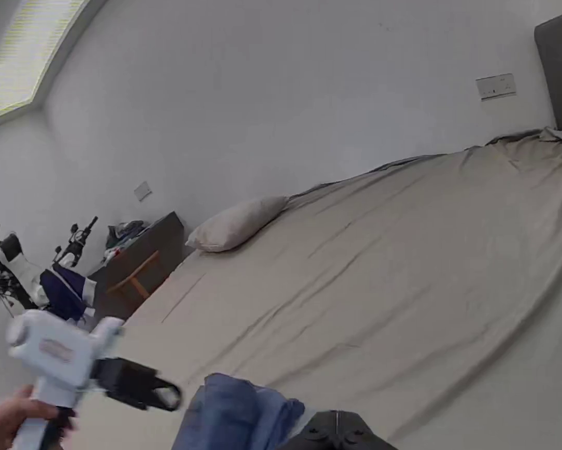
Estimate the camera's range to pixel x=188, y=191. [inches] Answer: About 74.9 inches.
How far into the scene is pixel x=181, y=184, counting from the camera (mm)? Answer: Close to 1906 millimeters.
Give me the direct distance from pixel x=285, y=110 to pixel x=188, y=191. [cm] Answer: 83.5 centimeters or so.
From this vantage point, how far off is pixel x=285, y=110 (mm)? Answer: That's 1444 millimeters.
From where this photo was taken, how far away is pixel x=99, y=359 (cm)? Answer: Maybe 29.5 centimeters.
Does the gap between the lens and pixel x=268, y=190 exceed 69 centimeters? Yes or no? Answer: yes
